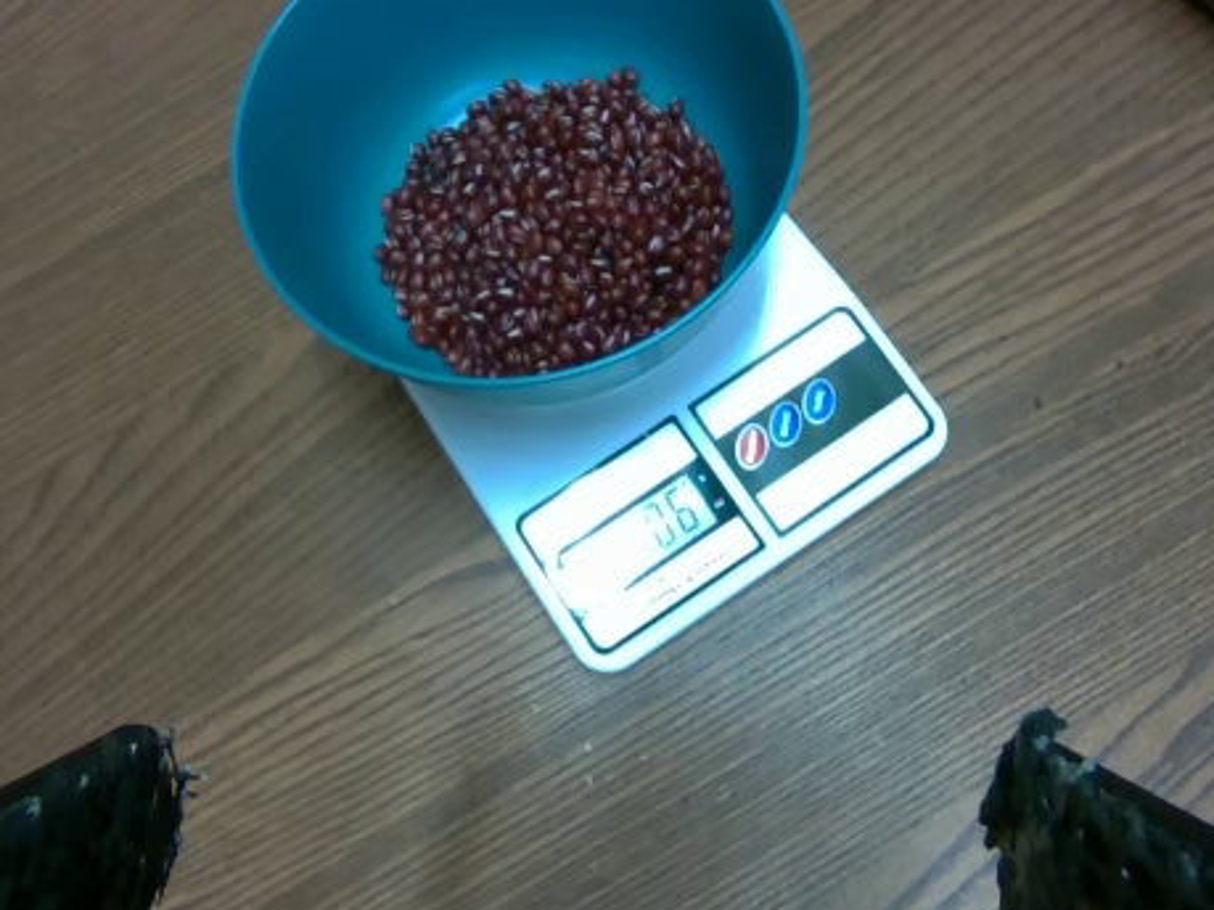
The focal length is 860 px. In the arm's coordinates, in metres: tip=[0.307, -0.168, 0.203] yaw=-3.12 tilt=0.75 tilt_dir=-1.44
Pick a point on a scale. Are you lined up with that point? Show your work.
Scale: pixel (654, 485)
Spot straight below the gripper: (652, 747)
Error right in the picture ≈ 0.002 m
Error up in the picture ≈ 0.087 m
Picture right, in the arm's axes = (cos(yaw), sin(yaw)) = (cos(-3.12), sin(-3.12)) = (-1.000, -0.022)
Picture up, in the arm's axes = (-sin(yaw), cos(yaw)) = (0.022, -1.000)
Move = error right × picture right + error up × picture up = 0.002 × (-1.000, -0.022) + 0.087 × (0.022, -1.000) = (0.000, -0.087) m
New position = tip + move = (0.307, -0.168) + (0.000, -0.087) = (0.307, -0.255) m
Distance to move = √(0.000² + (-0.087)²) = 0.087 m
Lined up (within 0.02 m)? 0.087 ≥ 0.02, so no
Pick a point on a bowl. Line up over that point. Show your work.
Bowl: pixel (376, 64)
Spot straight below the gripper: (652, 747)
Error right in the picture ≈ -0.091 m
Error up in the picture ≈ 0.224 m
Picture right, in the arm's axes = (cos(yaw), sin(yaw)) = (cos(-3.12), sin(-3.12)) = (-1.000, -0.022)
Picture up, in the arm's axes = (-sin(yaw), cos(yaw)) = (0.022, -1.000)
Move = error right × picture right + error up × picture up = -0.091 × (-1.000, -0.022) + 0.224 × (0.022, -1.000) = (0.096, -0.222) m
New position = tip + move = (0.307, -0.168) + (0.096, -0.222) = (0.403, -0.390) m
Distance to move = √(0.096² + (-0.222)²) = 0.242 m
Lined up already (within 0.02 m)? 0.242 ≥ 0.02, so no
